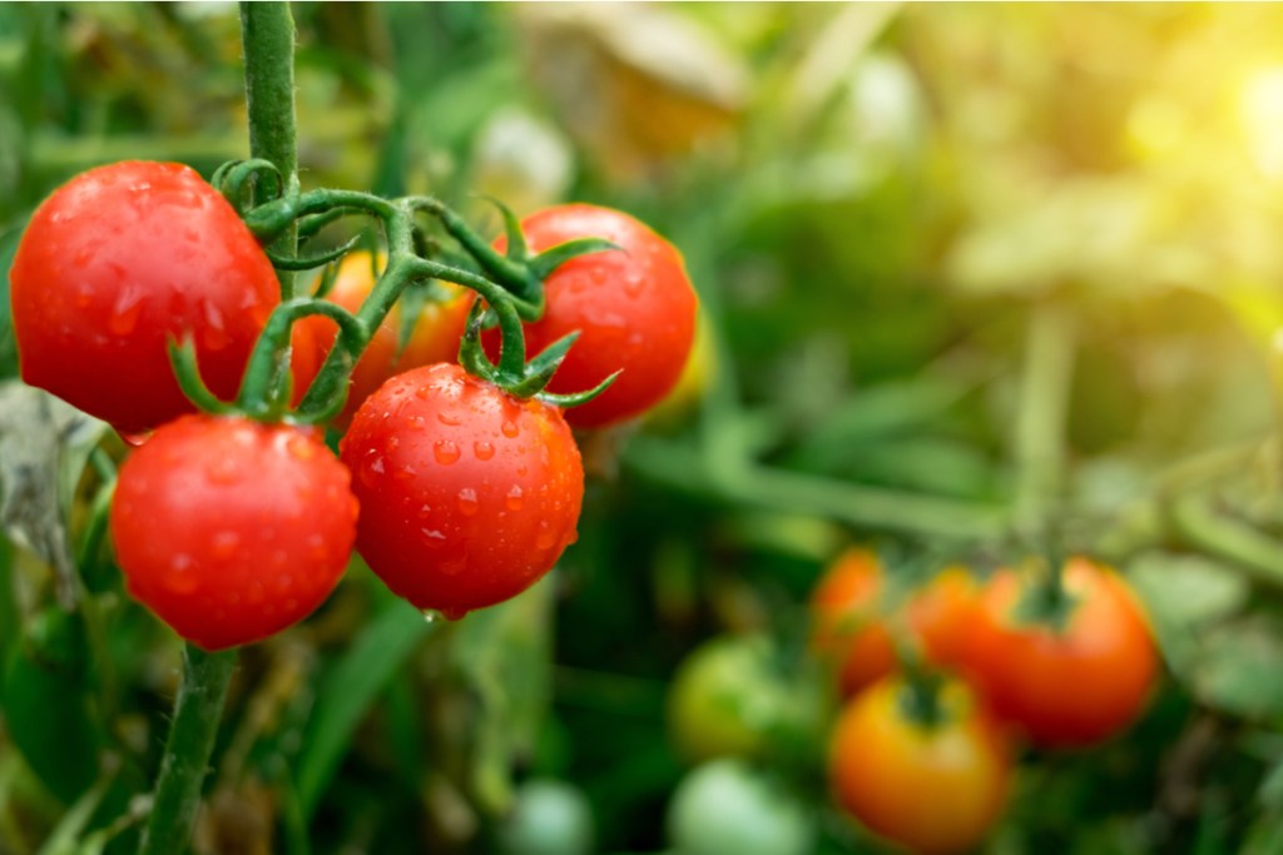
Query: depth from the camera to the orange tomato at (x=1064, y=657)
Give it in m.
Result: ~0.377 meters
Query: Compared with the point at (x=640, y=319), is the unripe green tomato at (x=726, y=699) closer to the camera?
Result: No
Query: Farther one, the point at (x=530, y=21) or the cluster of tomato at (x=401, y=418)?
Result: The point at (x=530, y=21)
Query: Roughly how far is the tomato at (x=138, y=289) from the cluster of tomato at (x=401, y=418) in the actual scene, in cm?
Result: ~3.1 centimeters
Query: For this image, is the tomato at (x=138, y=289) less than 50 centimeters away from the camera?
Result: Yes
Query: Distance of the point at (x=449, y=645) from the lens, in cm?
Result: ~35.3 centimeters
